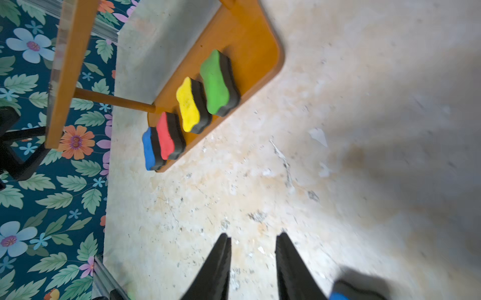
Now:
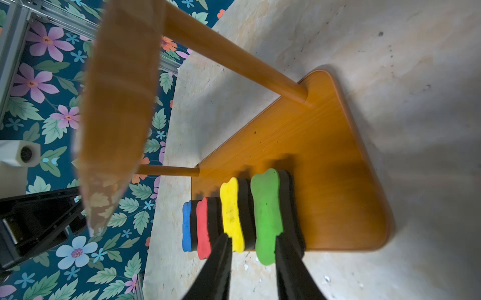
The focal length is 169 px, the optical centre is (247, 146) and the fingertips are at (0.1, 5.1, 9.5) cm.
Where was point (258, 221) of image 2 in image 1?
[207, 89]
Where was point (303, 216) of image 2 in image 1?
[237, 78]
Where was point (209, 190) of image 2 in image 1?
[166, 110]
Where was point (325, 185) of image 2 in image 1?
[249, 51]
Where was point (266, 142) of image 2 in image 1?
[210, 46]
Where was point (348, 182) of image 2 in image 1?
[260, 41]
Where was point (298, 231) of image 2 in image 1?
[235, 88]
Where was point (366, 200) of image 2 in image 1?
[270, 45]
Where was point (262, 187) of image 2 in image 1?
[208, 66]
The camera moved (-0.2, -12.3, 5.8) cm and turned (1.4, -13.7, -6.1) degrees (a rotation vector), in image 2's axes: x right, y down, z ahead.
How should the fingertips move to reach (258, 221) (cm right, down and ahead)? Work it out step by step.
Same point in image 1: (207, 89)
Lens distortion: small, but non-square pixels can throw off triangulation
Estimated depth: about 15.0 cm
Right of the camera: about 1.0 cm
Down from the camera: about 6.3 cm
From the fingertips = (right, down, depth) - fingertips = (1.0, 6.3, 15.0) - (0.1, 5.1, 9.5) = (0.9, 1.2, 5.5) cm
Would closing now pinch that exact spot? no
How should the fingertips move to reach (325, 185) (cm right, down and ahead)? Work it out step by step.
Same point in image 1: (249, 51)
Lens distortion: small, but non-square pixels can throw off triangulation
Estimated depth: about 13.3 cm
Right of the camera: about 6.1 cm
Down from the camera: about 2.9 cm
From the fingertips = (right, down, depth) - fingertips = (6.1, 2.9, 13.3) - (0.1, 5.1, 9.5) = (6.0, -2.2, 3.8) cm
Would closing now pinch that exact spot? no
